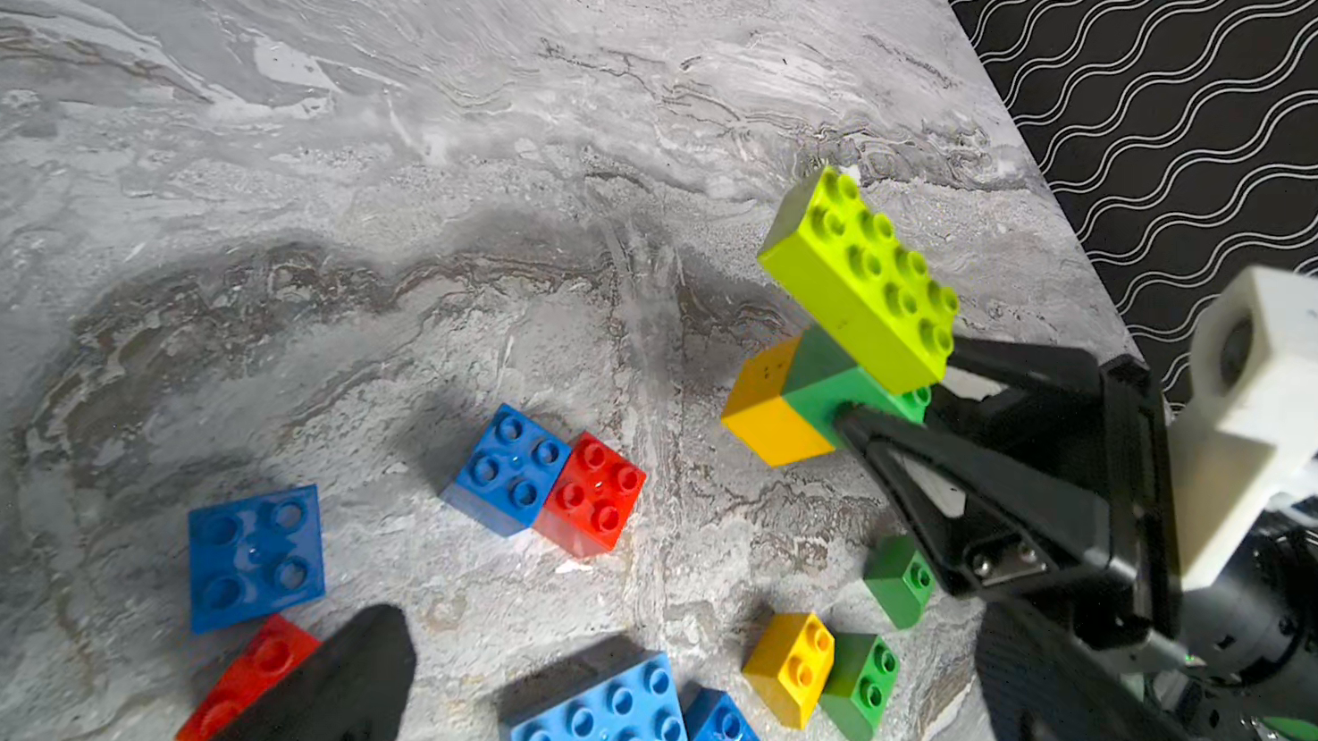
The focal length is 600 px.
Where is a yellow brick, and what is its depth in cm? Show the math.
Position in the image: (788, 667)
Opposite edges: (756, 648), (825, 682)
Span in the image = sqrt((825 - 756)**2 + (682 - 648)**2) = 77 px
True span ~ 3.2 cm
Depth = focal length * true span / span in the image = 600 * 3.2 / 77 = 24.9 cm
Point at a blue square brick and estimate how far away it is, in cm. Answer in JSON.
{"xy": [258, 573], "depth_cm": 17.4}
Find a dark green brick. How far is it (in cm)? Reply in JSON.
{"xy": [866, 662], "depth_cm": 27.5}
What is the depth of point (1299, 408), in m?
0.140
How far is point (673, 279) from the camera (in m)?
0.338
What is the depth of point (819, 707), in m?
0.287
